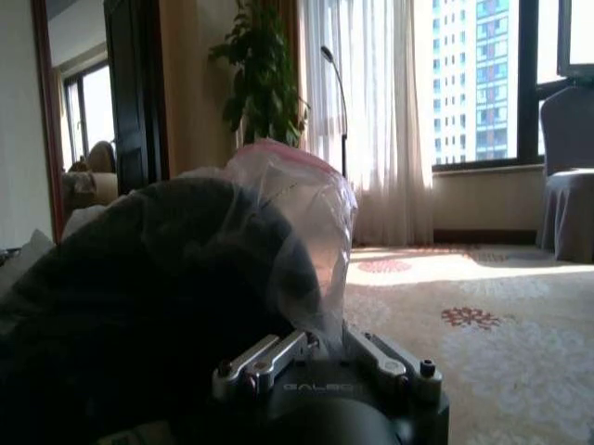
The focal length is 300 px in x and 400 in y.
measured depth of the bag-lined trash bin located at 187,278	7.9 inches
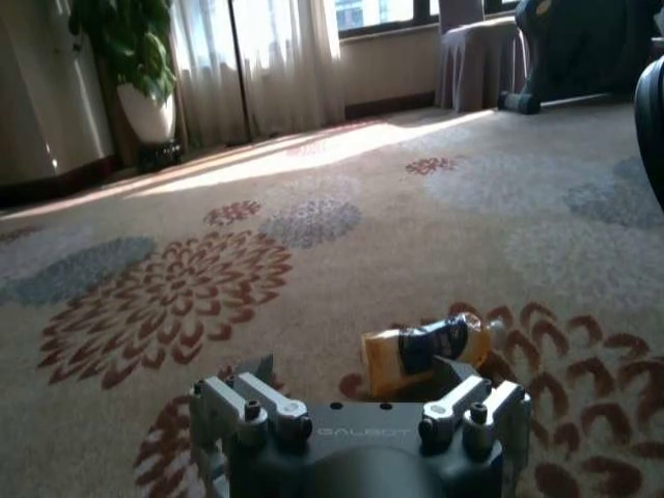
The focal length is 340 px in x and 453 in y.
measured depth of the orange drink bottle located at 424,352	18.1 inches
